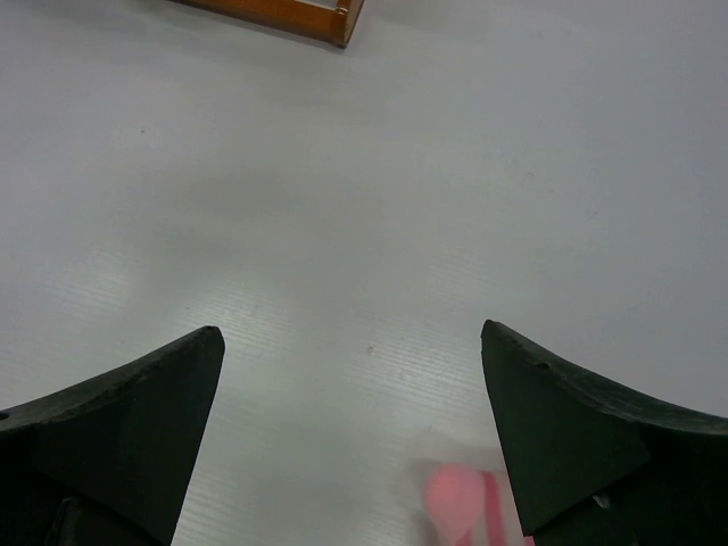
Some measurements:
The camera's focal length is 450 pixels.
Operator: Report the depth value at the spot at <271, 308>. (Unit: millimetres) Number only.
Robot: 334
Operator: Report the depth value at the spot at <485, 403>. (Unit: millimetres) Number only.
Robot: 323
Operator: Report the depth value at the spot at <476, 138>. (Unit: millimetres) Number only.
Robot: 381
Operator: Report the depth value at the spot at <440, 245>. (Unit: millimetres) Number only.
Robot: 354
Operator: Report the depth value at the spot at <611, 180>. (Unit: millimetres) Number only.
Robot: 376
